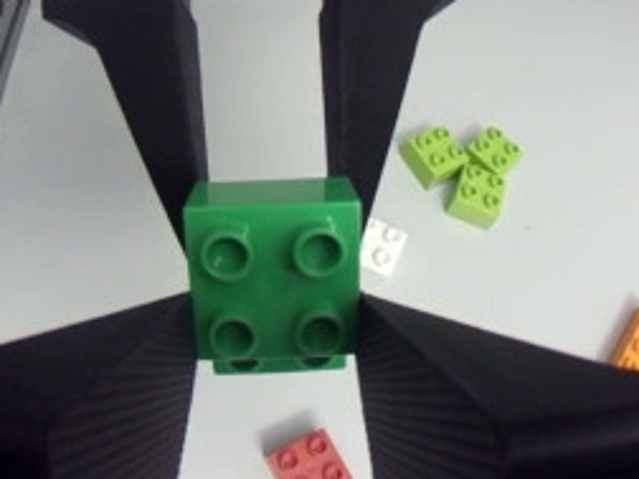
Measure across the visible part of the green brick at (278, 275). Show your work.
True size ≈ 3.3 cm
Edges: (190, 279), (359, 273)
Size in pixels = sqrt((359 - 190)^2 + (279 - 273)^2) = 169 px
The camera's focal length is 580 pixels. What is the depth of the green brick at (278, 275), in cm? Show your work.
Depth = focal length * true size / size in pixels = 580 * 3.3 / 169 = 11.3 cm
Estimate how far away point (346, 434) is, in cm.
27.8
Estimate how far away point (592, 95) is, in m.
0.448
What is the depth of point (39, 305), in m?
0.296
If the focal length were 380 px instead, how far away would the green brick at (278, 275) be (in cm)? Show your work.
Depth = focal length * true size / size in pixels = 380 * 3.3 / 169 = 7.4 cm
